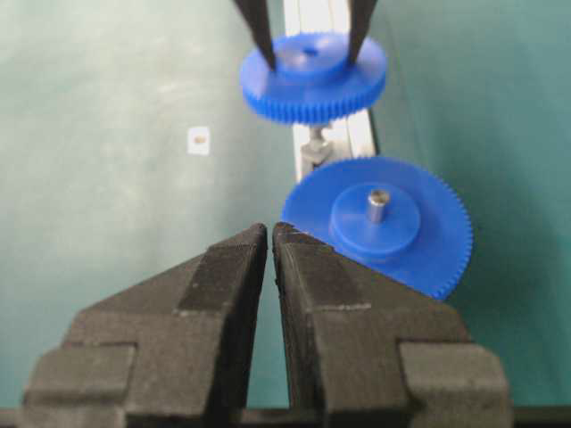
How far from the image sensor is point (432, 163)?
467mm

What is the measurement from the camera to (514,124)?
1.607 feet

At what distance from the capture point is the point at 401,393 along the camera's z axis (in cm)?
7.0

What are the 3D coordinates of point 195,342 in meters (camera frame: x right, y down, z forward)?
(-0.011, 0.016, 0.077)

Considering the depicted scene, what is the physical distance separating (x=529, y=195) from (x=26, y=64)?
0.475 meters

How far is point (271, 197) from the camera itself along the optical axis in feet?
1.489

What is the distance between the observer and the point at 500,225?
42.9 cm

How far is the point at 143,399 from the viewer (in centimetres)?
6.8

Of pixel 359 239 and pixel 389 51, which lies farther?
pixel 389 51

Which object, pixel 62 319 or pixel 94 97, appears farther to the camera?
pixel 94 97

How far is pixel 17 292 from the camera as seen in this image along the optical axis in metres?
0.413

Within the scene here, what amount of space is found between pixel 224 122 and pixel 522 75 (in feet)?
0.895

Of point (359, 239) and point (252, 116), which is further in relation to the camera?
point (252, 116)

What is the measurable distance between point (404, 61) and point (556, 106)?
0.457ft

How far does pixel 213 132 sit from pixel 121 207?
0.340 ft

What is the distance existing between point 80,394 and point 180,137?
1.453 ft

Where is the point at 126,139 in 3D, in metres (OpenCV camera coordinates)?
(-0.134, -0.071, 0.499)

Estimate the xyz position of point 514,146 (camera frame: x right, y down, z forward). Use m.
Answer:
(0.190, -0.062, 0.475)

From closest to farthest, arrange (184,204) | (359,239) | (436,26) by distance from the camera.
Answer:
(359,239) → (184,204) → (436,26)

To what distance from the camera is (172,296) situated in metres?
0.093

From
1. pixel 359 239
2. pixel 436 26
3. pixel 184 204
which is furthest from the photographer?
pixel 436 26

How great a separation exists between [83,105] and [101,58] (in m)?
0.067

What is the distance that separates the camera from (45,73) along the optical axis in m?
0.556
